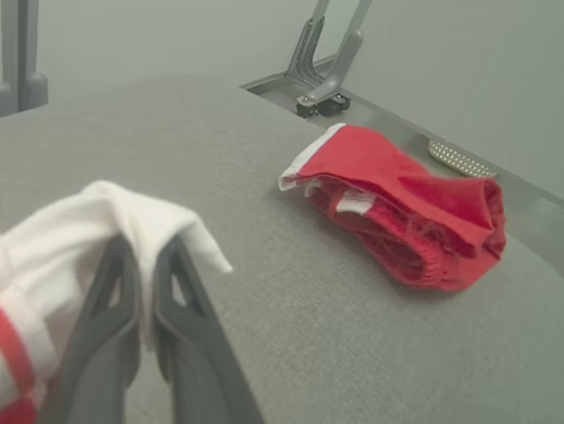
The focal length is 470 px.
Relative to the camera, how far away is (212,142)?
1.483 ft

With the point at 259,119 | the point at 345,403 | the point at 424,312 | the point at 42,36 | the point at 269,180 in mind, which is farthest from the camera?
the point at 42,36

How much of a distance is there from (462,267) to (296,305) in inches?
5.33

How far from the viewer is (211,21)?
1063 millimetres

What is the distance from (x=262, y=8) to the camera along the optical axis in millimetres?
1210

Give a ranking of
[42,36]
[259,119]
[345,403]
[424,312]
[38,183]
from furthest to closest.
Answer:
[42,36], [259,119], [424,312], [38,183], [345,403]

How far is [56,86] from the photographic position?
0.762 m

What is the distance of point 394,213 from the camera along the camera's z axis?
358 millimetres

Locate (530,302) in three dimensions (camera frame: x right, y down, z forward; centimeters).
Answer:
(19.8, 7.4, 44.2)

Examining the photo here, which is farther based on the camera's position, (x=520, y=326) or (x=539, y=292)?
(x=539, y=292)

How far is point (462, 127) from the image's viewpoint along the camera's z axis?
1195 mm

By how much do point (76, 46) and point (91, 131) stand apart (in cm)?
45.8

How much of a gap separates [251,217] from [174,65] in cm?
76.7

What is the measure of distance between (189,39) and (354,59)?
49.4cm

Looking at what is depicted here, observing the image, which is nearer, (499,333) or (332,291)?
(332,291)

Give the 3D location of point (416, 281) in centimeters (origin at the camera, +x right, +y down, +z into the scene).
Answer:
(8.8, 4.8, 35.2)

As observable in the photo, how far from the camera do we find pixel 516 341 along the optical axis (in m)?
0.396

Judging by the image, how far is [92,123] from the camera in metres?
0.406

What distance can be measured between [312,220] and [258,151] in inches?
4.01

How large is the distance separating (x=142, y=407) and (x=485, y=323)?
281mm

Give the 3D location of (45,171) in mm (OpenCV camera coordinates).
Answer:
(-175, -31, 323)

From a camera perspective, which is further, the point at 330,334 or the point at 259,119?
the point at 259,119

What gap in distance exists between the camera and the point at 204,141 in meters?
0.450
